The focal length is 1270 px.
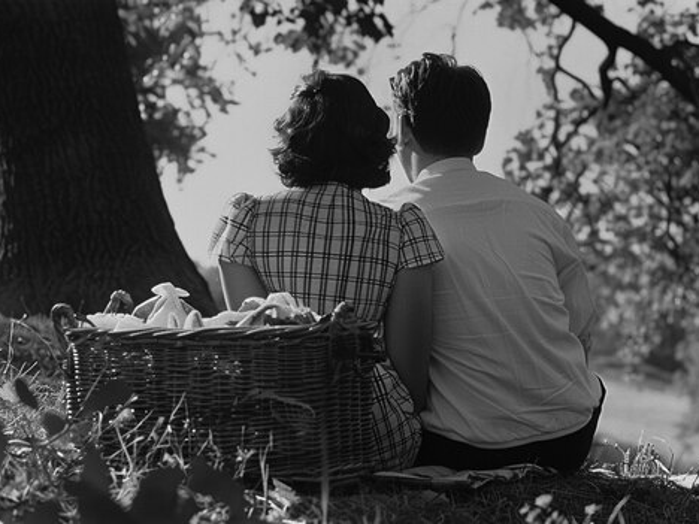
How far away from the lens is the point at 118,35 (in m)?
7.88

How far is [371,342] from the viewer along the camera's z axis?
143 inches

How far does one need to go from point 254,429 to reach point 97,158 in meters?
4.16

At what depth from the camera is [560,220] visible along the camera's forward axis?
14.1 feet

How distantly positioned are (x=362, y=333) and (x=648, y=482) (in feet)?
4.95

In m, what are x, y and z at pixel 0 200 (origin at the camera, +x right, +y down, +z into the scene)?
(-2.09, -0.37, 7.53)

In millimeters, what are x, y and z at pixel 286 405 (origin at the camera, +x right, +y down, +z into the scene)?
(-182, 410, 3629)

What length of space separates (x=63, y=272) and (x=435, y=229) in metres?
3.63

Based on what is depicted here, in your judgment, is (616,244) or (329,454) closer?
(329,454)

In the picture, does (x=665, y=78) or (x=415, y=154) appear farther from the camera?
(x=665, y=78)

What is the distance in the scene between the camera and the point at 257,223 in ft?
13.1

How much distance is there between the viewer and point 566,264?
433 cm

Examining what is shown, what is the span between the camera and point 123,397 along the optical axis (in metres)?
3.25

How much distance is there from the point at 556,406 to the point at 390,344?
63cm

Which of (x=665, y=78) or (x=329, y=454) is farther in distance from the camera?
(x=665, y=78)

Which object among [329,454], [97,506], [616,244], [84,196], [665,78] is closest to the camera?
[97,506]

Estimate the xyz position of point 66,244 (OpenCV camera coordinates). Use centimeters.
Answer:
(-164, -10, 729)

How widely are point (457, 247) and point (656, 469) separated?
5.49 feet

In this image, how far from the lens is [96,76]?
7.63m

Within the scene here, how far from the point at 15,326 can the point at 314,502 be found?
11.9 feet

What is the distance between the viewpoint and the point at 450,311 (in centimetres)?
411

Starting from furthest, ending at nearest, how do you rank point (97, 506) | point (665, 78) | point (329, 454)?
point (665, 78) → point (329, 454) → point (97, 506)

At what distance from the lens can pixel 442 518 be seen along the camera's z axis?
3.58m
